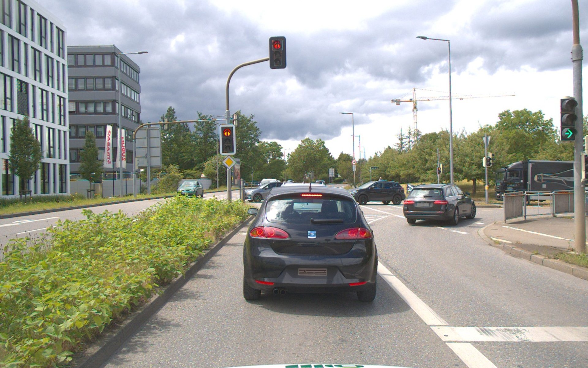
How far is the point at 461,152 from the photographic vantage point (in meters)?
46.7

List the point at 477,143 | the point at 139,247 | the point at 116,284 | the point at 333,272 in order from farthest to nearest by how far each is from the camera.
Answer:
the point at 477,143, the point at 139,247, the point at 333,272, the point at 116,284

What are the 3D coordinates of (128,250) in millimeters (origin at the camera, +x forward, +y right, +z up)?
(7578, -2615, -1018)

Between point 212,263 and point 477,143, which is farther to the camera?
point 477,143

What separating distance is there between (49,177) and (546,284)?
52.2 meters

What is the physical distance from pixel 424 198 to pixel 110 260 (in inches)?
528

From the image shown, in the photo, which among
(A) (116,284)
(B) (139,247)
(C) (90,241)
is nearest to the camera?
(A) (116,284)

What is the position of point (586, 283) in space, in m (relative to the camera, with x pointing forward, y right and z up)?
(7.77, 4.52, -1.54)

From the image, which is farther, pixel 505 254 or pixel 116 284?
pixel 505 254

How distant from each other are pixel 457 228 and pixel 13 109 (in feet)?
137

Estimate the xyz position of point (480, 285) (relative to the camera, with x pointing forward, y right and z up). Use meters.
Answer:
(7.52, 2.76, -1.51)

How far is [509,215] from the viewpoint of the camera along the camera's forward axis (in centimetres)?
1807

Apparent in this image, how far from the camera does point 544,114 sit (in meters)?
63.3

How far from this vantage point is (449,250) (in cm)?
1139

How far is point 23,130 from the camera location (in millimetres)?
35453

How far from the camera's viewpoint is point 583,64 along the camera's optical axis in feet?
32.7

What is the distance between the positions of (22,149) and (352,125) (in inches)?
1675

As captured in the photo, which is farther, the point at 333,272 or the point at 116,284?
the point at 333,272

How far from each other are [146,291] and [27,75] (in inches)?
1935

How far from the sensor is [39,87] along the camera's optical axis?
4854 centimetres

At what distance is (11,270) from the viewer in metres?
6.29

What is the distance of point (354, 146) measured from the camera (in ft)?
222

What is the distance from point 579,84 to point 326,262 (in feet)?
23.9
